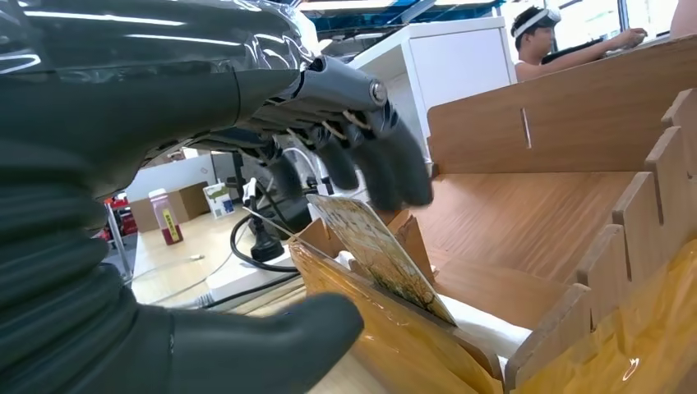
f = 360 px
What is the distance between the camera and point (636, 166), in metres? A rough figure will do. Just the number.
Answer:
0.18
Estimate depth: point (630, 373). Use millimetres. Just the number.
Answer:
106
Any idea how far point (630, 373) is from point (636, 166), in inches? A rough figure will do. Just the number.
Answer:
5
